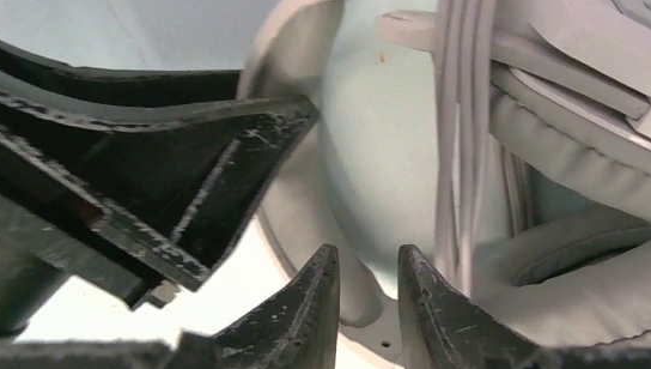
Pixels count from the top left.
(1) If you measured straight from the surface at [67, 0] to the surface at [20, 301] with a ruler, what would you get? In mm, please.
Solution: 200 mm
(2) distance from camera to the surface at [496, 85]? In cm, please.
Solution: 14 cm
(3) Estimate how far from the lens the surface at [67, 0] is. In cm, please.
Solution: 31 cm
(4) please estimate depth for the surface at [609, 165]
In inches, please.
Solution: 5 in
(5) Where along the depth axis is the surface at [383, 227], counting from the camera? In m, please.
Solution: 0.26 m
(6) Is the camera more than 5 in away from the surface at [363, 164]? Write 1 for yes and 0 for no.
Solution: 1
